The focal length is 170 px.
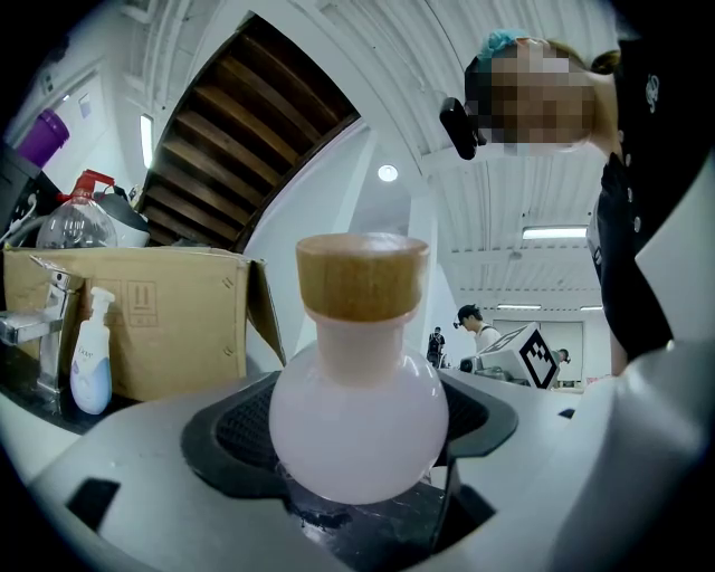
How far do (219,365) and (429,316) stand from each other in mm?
1325

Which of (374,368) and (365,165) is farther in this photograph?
(365,165)

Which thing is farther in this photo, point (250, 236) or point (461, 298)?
point (461, 298)

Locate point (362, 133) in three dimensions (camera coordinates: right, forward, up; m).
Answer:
(0.057, 1.220, 1.412)

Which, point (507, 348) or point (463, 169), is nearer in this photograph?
point (507, 348)

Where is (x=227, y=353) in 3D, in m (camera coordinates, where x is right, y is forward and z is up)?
(-0.232, 0.250, -0.118)

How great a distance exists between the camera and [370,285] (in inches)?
2.00

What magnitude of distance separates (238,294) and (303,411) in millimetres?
264

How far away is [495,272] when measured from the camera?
117.03 inches

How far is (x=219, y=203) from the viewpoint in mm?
1415

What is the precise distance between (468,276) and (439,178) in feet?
8.818

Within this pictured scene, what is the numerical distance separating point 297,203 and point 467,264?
9.884 ft

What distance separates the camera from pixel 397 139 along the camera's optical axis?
3.803 ft

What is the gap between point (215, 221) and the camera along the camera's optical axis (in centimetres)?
157.4

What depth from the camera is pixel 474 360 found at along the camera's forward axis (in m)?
0.165

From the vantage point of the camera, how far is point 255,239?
187.2 cm

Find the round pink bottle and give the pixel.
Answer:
(358,425)

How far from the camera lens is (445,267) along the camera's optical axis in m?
3.121
